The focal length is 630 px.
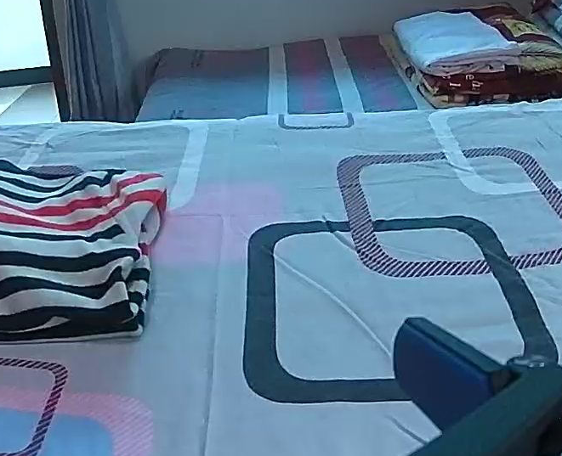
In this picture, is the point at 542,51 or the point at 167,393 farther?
the point at 542,51

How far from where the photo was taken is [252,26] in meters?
2.217

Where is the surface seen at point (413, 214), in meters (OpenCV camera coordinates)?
(0.143, -0.013, 0.672)

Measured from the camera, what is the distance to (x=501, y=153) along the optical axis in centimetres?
78.9

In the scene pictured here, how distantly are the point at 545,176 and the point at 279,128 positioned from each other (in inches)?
14.60

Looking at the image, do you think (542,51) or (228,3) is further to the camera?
(228,3)

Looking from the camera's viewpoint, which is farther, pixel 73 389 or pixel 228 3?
pixel 228 3

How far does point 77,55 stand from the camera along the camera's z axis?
2.138m

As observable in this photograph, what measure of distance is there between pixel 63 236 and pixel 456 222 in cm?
39.8

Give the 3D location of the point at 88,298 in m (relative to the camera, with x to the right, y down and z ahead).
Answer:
(-0.160, 0.061, 0.514)

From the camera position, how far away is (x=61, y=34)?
2134 millimetres

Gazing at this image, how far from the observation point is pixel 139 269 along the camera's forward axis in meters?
0.563

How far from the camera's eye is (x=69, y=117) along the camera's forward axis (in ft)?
7.498

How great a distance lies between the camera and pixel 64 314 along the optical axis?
505mm

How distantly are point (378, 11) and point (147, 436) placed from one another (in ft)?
6.755

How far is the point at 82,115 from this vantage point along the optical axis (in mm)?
2231

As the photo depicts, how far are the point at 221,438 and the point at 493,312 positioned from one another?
0.256m
